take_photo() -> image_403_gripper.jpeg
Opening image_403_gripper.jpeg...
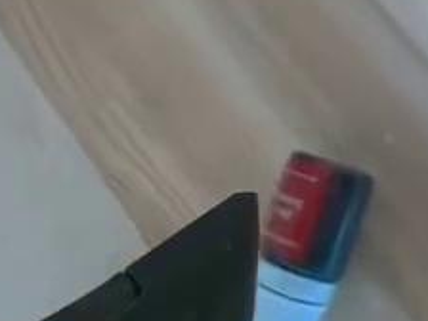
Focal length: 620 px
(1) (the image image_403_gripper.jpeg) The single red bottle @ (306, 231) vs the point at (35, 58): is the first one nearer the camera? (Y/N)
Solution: Y
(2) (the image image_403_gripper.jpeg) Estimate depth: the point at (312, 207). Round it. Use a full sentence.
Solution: The z-distance from the camera to the point at (312, 207) is 13 centimeters.
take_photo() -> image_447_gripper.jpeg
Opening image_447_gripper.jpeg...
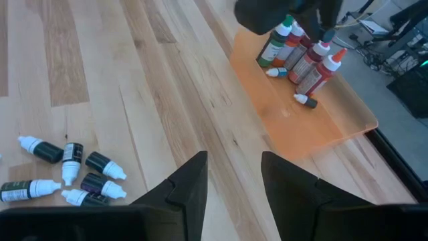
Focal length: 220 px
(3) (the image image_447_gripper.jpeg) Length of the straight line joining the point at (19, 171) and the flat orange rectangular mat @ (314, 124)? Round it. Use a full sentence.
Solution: The distance from the point at (19, 171) to the flat orange rectangular mat @ (314, 124) is 45 centimeters.
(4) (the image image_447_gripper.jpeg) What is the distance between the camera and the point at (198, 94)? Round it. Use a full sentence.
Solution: The point at (198, 94) lies at roughly 38 centimeters from the camera.
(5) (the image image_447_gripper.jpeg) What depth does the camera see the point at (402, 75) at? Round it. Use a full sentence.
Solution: Along the camera's viewing axis, the point at (402, 75) is 219 centimeters out.
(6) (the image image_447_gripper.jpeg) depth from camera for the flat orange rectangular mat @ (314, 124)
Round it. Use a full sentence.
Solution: Seen from the camera, the flat orange rectangular mat @ (314, 124) lies at a depth of 43 centimeters.
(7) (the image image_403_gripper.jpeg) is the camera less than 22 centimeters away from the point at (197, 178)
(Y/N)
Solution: Y
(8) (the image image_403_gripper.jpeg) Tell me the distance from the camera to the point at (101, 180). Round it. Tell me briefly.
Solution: The depth of the point at (101, 180) is 16 centimeters.
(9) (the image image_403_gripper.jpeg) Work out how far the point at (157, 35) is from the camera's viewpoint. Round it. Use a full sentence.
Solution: The distance from the camera to the point at (157, 35) is 16 centimeters.
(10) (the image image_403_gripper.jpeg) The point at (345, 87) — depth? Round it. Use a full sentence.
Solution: Seen from the camera, the point at (345, 87) lies at a depth of 14 centimeters.
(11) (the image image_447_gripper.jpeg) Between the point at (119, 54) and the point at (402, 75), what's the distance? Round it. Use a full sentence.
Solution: The point at (402, 75) lies at a distance from the point at (119, 54) of about 278 centimeters.
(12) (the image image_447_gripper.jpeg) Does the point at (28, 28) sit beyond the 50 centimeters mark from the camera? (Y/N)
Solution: N
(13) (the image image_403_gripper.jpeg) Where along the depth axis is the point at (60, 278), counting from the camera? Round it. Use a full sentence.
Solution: Seen from the camera, the point at (60, 278) lies at a depth of 16 centimeters.
